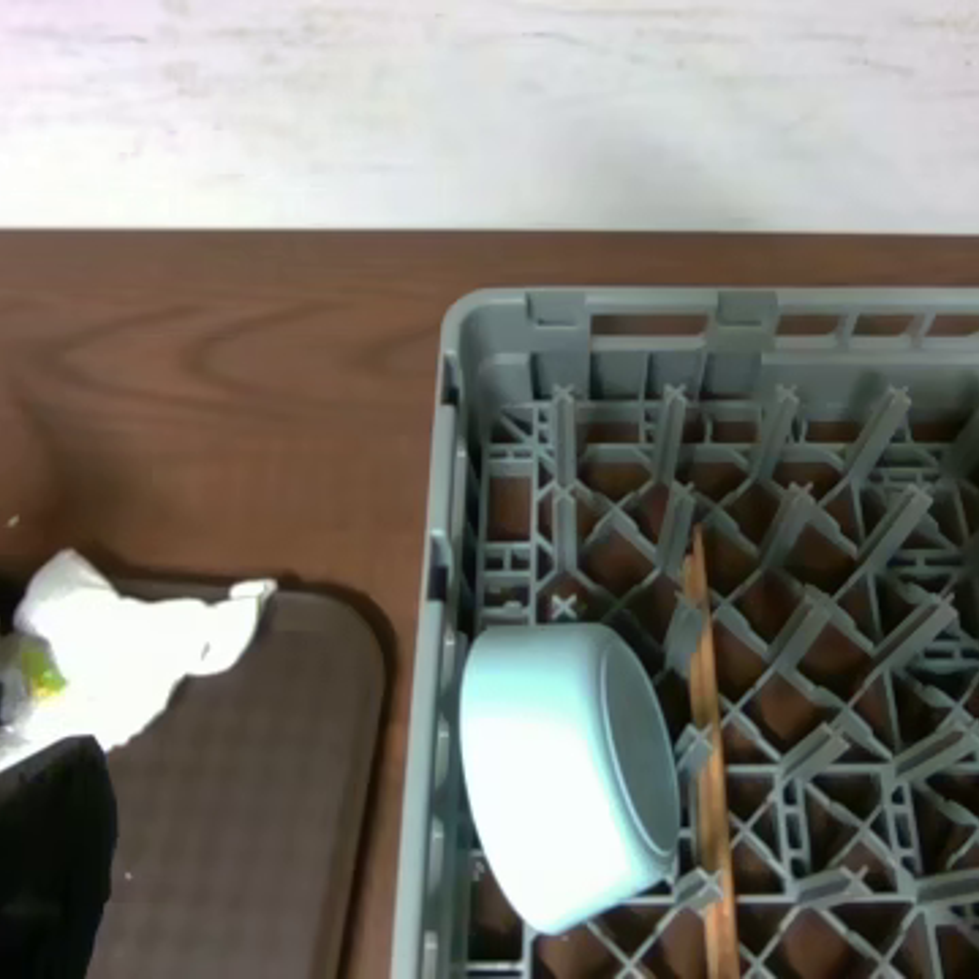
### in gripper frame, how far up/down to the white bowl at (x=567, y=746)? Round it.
Down by 14 centimetres

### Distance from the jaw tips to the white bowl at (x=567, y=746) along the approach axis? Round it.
Around 17 centimetres

